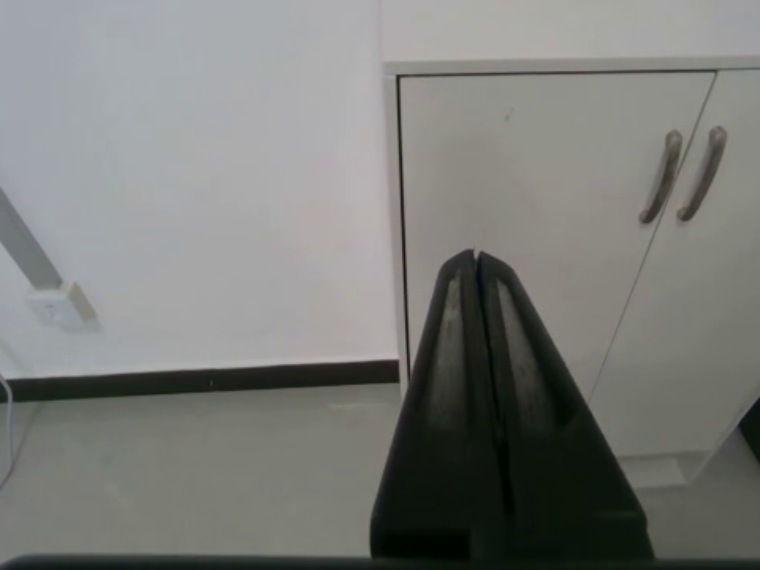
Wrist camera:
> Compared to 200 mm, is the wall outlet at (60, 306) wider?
Nope.
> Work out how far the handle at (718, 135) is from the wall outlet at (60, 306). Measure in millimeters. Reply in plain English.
About 1007 mm apart.
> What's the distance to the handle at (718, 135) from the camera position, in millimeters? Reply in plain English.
Depth: 448 mm.
